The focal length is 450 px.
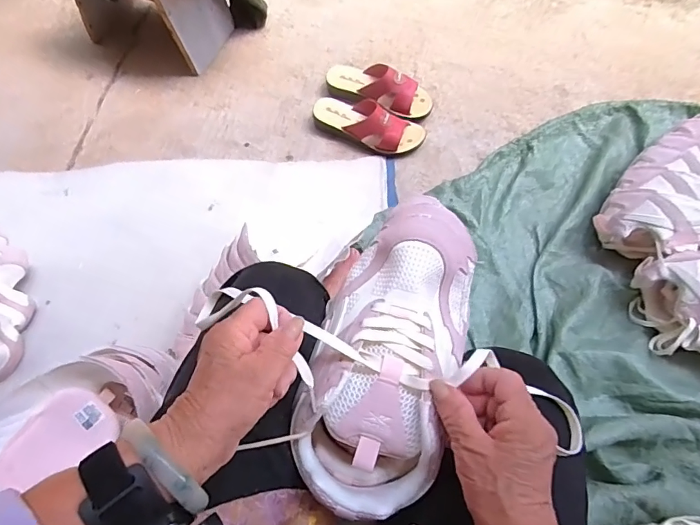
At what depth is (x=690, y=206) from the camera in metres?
0.795

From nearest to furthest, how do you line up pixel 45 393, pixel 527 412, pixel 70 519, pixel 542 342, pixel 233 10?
pixel 70 519, pixel 527 412, pixel 45 393, pixel 542 342, pixel 233 10

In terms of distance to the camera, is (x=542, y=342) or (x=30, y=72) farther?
(x=30, y=72)

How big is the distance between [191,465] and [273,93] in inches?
35.64

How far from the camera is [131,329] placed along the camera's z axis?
2.593ft

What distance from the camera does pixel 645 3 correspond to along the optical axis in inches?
46.42

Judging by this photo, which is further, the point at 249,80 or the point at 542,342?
the point at 249,80

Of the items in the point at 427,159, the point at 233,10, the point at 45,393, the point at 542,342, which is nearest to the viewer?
the point at 45,393

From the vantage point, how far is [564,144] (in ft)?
3.235

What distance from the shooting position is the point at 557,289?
32.65 inches

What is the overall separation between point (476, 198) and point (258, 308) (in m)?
0.670

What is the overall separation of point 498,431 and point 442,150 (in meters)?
0.751

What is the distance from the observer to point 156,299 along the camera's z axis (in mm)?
808

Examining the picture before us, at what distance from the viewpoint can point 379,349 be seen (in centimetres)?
35.1

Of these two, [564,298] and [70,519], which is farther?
[564,298]

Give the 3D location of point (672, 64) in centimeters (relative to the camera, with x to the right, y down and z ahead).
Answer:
(72.9, -45.2, 111.2)

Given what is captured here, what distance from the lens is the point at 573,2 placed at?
116.8cm

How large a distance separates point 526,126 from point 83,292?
0.944m

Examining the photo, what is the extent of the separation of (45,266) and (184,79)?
1.689ft

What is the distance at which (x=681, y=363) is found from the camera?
0.819 meters

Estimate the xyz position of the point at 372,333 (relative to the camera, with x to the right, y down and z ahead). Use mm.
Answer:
(17, 55, 356)

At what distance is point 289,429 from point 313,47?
3.162ft

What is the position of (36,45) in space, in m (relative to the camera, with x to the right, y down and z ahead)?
(-0.764, -0.530, 1.030)
